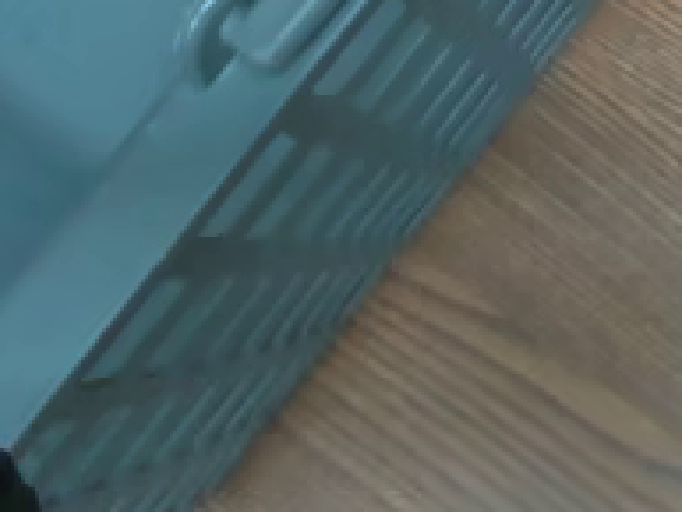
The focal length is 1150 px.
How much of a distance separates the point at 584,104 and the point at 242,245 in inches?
7.86

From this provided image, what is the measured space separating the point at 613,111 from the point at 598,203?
0.117 ft

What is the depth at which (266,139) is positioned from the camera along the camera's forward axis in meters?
0.20

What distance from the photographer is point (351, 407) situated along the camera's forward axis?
1.497ft

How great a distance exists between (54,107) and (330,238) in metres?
0.17

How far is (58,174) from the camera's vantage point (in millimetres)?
463

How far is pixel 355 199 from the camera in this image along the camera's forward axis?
0.33 meters

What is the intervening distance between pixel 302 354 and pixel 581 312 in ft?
0.33

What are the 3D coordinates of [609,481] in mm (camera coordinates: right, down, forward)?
(98, 83, 421)

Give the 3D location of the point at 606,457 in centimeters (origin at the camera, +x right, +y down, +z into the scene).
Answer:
(9.7, 7.4, 42.2)

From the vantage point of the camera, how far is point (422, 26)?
10.56 inches

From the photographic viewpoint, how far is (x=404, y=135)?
1.064ft

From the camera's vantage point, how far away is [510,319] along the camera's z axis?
437 millimetres

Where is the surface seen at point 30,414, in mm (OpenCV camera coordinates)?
(-45, 23, 197)

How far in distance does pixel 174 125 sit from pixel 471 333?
0.866 ft

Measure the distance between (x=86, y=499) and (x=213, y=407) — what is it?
5.5cm

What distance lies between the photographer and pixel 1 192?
0.47m

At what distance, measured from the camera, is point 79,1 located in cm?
46.5
